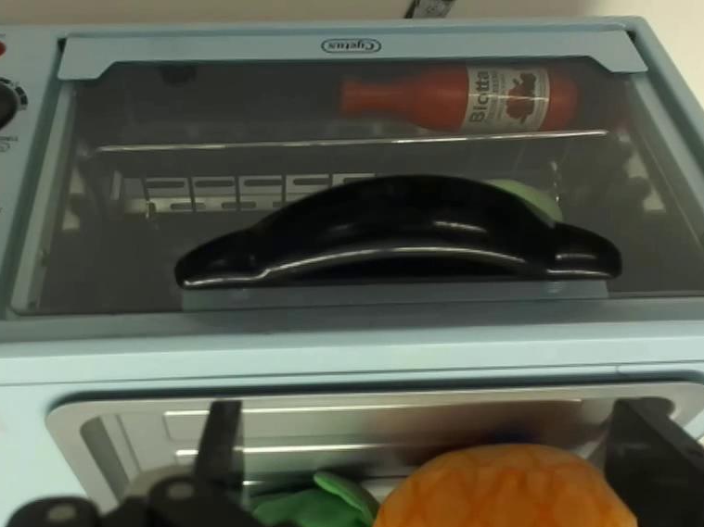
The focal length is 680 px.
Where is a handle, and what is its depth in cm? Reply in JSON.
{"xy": [392, 228], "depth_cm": 19.3}
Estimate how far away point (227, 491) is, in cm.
12.7
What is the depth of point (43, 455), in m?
0.251
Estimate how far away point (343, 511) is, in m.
0.285
